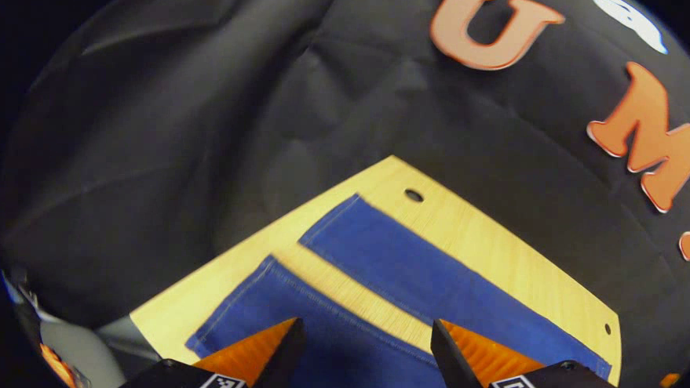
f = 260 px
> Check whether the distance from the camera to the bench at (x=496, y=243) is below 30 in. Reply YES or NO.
YES.
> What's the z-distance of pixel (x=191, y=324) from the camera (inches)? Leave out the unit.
9.3
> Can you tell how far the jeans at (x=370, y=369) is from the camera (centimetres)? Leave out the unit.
24.4
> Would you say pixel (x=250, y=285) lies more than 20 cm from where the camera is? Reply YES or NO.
YES.
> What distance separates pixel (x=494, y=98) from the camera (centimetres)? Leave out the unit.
52.6
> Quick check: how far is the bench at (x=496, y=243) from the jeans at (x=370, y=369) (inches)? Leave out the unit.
20.6
